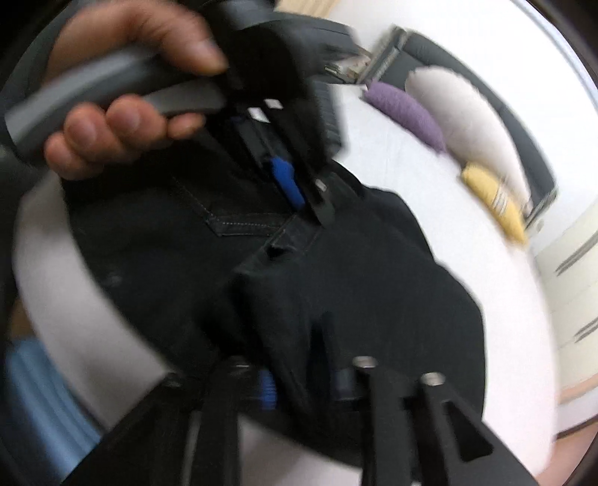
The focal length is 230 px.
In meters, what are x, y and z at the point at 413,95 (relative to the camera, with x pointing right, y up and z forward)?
(0.660, 0.948, 0.972)

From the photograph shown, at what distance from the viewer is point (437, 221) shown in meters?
0.353

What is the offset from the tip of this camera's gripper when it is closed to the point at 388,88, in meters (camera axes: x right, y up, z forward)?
(0.374, 0.753, 0.591)

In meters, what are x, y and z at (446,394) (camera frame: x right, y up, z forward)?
(0.054, -0.050, 0.062)

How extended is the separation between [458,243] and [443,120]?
1.027 meters

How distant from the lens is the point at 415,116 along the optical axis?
0.705m

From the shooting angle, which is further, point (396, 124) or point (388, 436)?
point (396, 124)

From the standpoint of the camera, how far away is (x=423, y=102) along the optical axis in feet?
3.063

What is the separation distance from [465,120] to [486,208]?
1.854 ft

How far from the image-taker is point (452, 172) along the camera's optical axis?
2.340 ft

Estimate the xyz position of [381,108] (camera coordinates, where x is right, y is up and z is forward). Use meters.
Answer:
(0.316, 0.578, 0.710)

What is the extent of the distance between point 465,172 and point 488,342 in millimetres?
744

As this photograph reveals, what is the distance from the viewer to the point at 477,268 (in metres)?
0.348

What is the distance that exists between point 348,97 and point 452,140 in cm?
71.9

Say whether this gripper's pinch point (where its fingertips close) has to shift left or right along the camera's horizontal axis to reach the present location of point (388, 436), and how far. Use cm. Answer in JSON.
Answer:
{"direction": "right", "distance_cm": 2.3}

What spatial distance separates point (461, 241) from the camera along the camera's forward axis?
1.210ft

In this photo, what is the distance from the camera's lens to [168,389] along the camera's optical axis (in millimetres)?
65

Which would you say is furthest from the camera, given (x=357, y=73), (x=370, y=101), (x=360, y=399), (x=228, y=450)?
(x=357, y=73)

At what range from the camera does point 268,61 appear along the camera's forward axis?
0.302ft

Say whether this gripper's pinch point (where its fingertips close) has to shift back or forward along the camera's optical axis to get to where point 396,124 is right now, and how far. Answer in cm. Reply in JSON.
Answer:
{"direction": "forward", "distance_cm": 57.9}

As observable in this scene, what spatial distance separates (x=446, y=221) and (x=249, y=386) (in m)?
0.449

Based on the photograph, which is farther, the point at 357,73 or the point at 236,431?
the point at 357,73

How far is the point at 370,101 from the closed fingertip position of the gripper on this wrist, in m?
0.902

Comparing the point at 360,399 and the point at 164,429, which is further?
the point at 360,399

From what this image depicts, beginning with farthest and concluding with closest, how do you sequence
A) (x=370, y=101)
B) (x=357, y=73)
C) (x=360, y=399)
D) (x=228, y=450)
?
(x=357, y=73) > (x=370, y=101) > (x=360, y=399) > (x=228, y=450)

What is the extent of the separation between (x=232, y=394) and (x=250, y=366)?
0.018 metres

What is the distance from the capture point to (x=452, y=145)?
3.081ft
